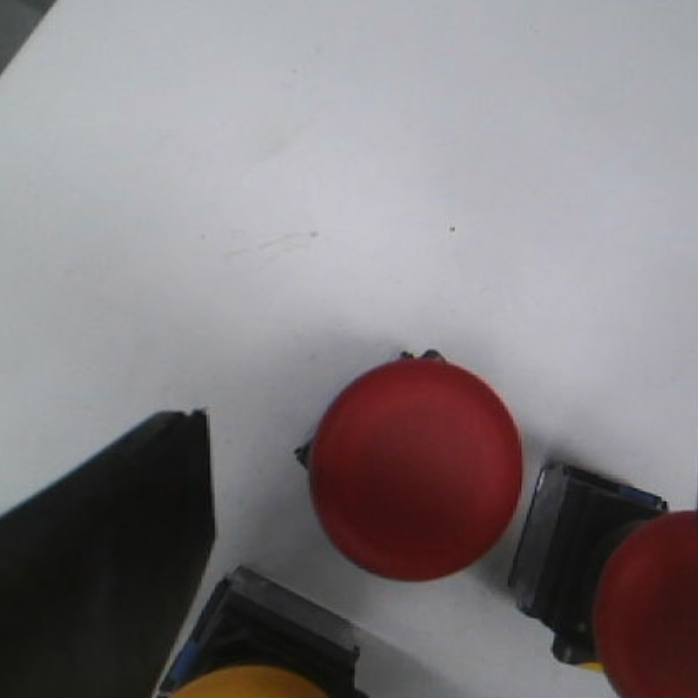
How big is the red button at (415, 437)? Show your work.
Actual size ≈ 3.8 cm
Endpoints: (415, 360), (415, 578)
Size in the image = 578 - 360 = 218 px
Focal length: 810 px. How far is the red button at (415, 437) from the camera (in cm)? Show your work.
Distance = focal length * actual size / size in the image = 810 * 3.8 / 218 = 14.1 cm
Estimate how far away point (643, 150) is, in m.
0.243
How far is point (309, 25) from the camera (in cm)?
23.1
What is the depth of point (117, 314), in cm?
21.2
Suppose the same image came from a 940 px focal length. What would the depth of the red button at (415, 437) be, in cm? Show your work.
Distance = focal length * actual size / size in the image = 940 * 3.8 / 218 = 16.4 cm
